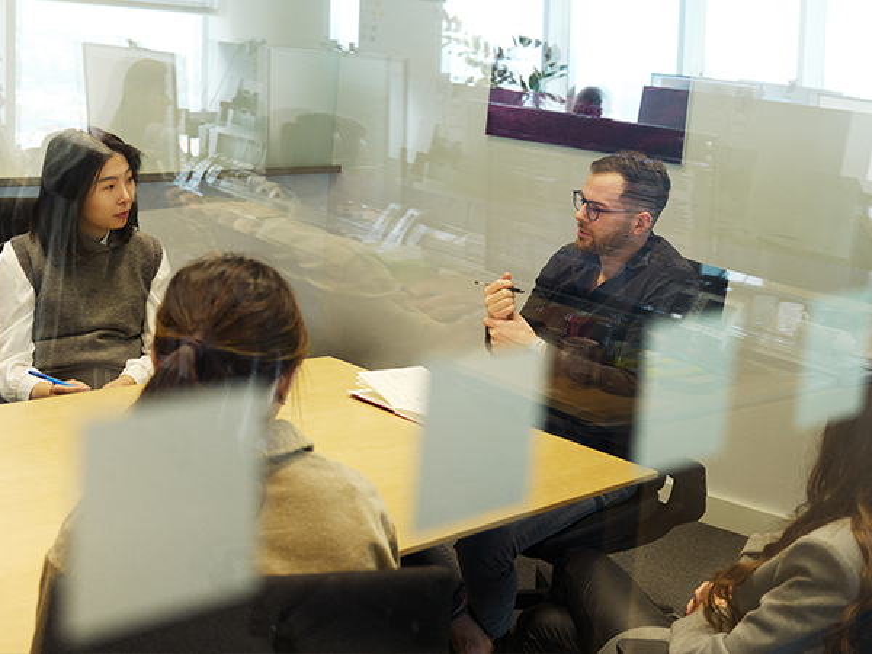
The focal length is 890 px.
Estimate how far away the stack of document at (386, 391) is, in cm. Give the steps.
Edges: (351, 394), (428, 394)
Physical span ≈ 15.2 cm
Apparent span = 428 - 351 = 77 px
Distance from the camera = focal length × physical span / apparent span = 890 × 15.2 / 77 = 175.7 cm
